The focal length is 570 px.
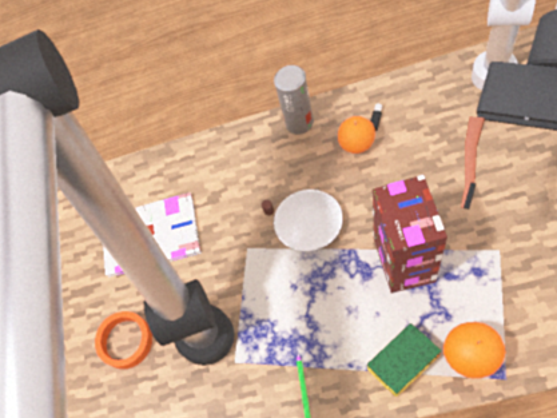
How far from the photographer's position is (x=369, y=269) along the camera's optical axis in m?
0.941

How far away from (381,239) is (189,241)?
349mm

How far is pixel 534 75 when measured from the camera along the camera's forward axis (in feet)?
2.137

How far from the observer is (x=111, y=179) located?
615 mm

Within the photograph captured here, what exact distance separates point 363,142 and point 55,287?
66.4 cm

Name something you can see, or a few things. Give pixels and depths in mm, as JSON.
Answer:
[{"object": "can", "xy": [294, 99], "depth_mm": 993}, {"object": "box", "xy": [408, 234], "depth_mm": 770}]

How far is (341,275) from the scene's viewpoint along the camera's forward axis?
94.3 cm

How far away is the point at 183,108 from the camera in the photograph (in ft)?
7.272

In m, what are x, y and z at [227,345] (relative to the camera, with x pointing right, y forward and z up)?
(-0.082, 0.892, -0.219)

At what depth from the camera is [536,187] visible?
96.2cm

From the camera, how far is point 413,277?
86.8 centimetres

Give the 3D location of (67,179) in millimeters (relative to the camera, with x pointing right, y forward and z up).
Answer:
(-218, 576, 31)

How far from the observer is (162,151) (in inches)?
44.31

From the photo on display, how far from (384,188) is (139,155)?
1.766 feet
